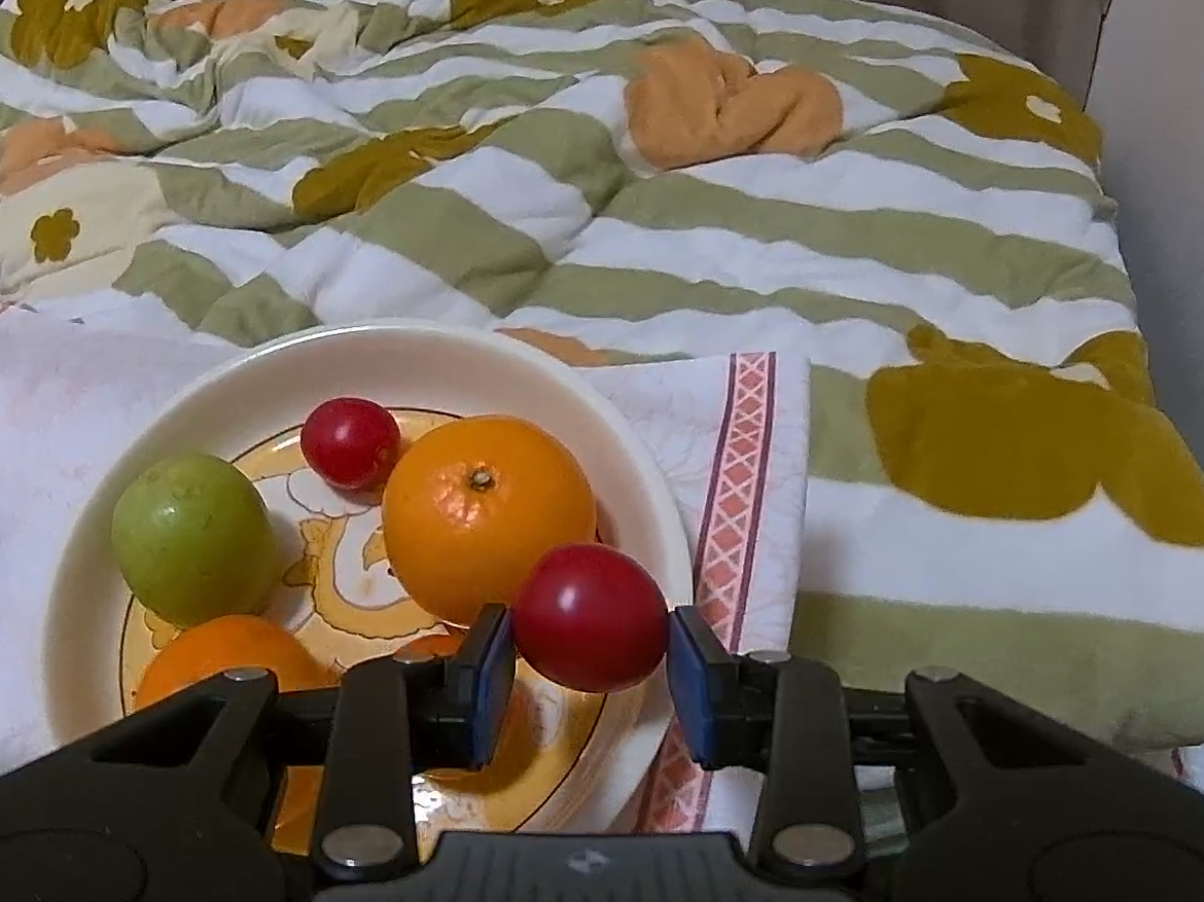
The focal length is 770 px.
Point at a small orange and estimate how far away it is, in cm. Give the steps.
Position in the image: (485, 493)
Opposite edges: (394, 573), (562, 445)
Size in the image = √((562 - 394)² + (573 - 445)²) = 211 px
Actual size ≈ 5.7 cm
Depth = focal length × actual size / size in the image = 770 × 5.7 / 211 = 20.8 cm
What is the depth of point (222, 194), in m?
0.68
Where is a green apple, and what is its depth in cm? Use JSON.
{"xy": [193, 539], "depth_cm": 19.4}
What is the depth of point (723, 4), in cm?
87.8
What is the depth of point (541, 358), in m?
0.24
